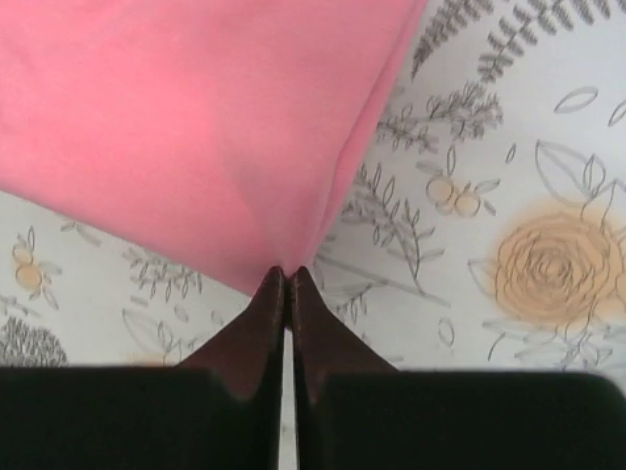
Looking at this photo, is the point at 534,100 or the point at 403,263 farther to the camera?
the point at 403,263

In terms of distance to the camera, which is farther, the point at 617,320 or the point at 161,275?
the point at 161,275

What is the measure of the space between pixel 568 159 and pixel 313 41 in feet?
0.31

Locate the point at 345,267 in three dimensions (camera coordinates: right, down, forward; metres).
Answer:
(0.012, 0.012, 0.194)

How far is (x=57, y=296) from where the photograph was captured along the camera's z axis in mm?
221

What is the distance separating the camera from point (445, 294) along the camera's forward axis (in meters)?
0.19

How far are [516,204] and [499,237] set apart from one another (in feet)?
0.04

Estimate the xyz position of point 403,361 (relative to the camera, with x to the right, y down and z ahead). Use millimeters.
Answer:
(35, 48, 203)

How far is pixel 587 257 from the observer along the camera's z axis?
17.7 cm

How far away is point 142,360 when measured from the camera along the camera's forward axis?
0.23 m

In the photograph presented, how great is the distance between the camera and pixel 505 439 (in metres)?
0.03

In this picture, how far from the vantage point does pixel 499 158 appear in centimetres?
17.1

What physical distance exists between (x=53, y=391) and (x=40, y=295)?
21.6 centimetres

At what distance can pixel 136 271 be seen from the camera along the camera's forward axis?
210mm

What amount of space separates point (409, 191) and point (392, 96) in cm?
3.3

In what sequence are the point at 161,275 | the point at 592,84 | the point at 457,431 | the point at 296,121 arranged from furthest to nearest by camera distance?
1. the point at 161,275
2. the point at 592,84
3. the point at 296,121
4. the point at 457,431

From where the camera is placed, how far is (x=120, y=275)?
212 mm
